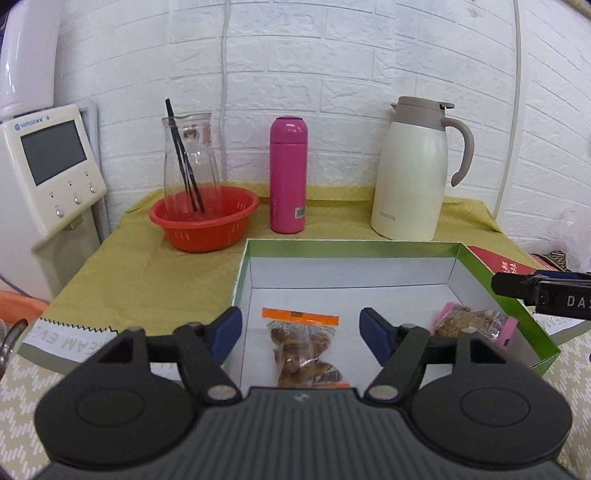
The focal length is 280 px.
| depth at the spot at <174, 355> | 9 cm |
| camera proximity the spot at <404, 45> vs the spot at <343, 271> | the spot at <343, 271> |
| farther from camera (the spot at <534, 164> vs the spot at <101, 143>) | the spot at <534, 164> |
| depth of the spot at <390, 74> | 44 cm |
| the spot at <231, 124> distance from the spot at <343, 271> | 35 cm |
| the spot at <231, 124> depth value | 47 cm |
